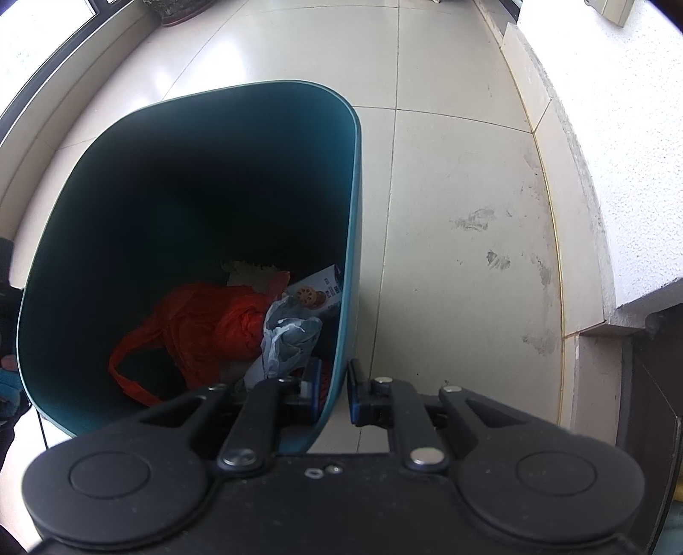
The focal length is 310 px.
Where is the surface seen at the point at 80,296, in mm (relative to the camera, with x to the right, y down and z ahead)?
(-188, 6, 180)

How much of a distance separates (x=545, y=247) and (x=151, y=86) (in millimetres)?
1028

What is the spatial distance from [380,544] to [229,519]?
2.4 centimetres

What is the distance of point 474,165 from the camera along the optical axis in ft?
1.517

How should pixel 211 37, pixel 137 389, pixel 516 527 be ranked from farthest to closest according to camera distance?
pixel 211 37 → pixel 137 389 → pixel 516 527

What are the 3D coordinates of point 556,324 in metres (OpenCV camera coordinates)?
(0.318, 0.053, 0.371)

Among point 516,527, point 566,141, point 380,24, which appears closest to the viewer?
point 516,527

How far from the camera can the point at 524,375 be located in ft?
1.167

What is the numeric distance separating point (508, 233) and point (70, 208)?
0.514 meters

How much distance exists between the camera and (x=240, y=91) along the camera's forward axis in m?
0.152

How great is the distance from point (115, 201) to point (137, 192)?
0.066 feet

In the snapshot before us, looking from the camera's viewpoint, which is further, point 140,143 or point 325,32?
point 325,32

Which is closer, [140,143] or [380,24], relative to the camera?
[140,143]

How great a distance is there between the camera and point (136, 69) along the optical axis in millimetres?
734

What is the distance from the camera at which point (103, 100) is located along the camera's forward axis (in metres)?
0.702

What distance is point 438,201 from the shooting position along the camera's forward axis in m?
0.446

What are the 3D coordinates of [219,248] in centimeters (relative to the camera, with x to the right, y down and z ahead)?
(-13.9, -4.7, 36.7)

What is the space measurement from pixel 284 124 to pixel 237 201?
4.17 inches

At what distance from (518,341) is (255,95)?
15.99 inches

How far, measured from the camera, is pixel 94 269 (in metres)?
0.188

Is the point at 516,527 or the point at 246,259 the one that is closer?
the point at 516,527

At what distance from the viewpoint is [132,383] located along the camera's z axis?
21.3 cm

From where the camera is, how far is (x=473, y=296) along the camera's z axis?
397 mm
